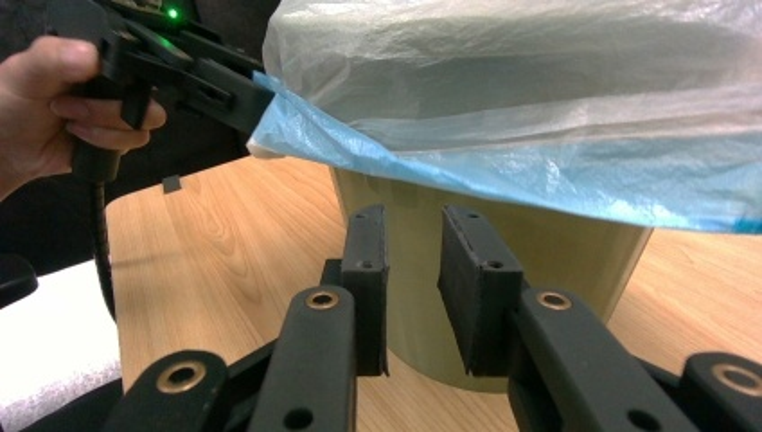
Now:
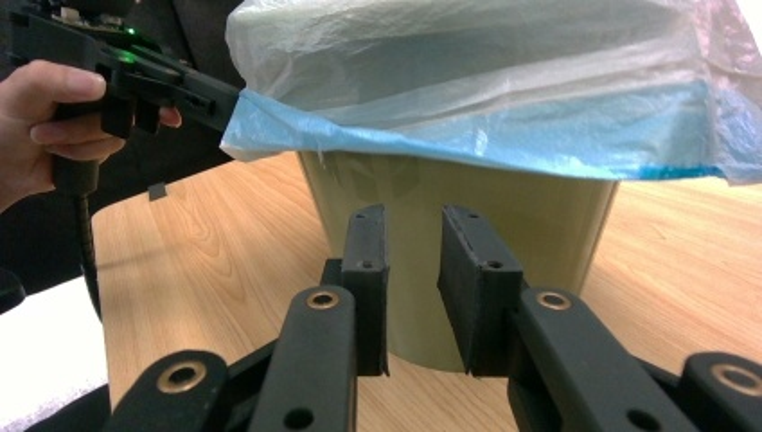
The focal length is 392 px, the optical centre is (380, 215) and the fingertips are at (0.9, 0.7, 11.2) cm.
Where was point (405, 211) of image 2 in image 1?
[429, 226]
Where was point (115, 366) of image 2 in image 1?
[130, 367]
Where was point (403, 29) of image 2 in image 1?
[480, 46]
